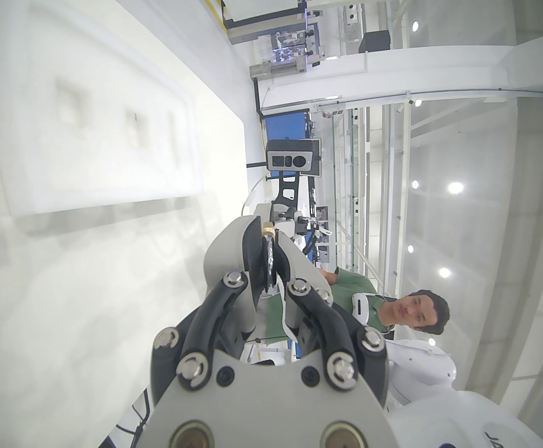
> Find the depth of the foam tray located at (101, 110). A rough figure will do.
0.2 meters
> How far into the scene is pixel (111, 259), counting from the camera? A rough figure will do.
0.3 meters
> Need the camera-distance difference: pixel (357, 233) minus pixel (238, 57). A rough figure will do.
2.4 meters
> What depth would a depth sensor at the camera report for pixel (220, 179)? A rough figure will do.
0.6 meters
> what's the real distance pixel (471, 296) to the foam tray located at (101, 110)
A rough figure will do.
4.4 meters
> Which object has the greater depth, pixel (155, 61) or pixel (431, 93)?
pixel (431, 93)
> please estimate depth for pixel (471, 296)
A rough figure will do.
2.9 meters
